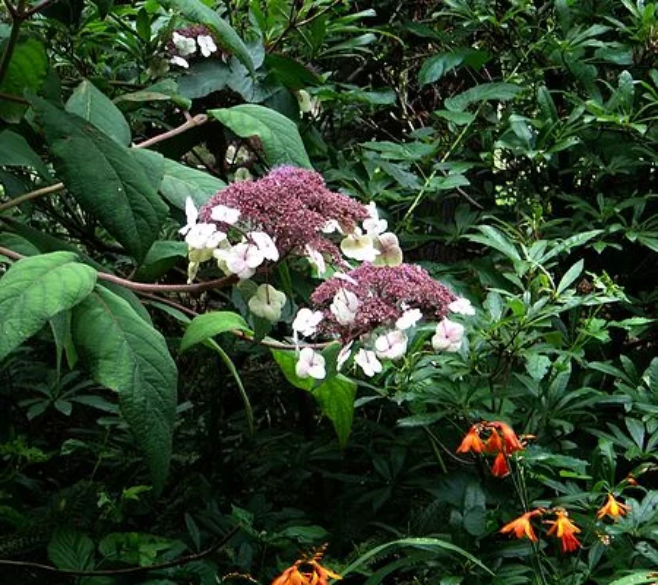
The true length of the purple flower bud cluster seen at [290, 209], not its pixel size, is 115 mm.
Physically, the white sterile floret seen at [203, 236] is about 30 mm in length.
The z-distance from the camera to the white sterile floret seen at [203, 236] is 1174 mm.
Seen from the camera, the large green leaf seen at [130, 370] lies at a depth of 1100 mm.
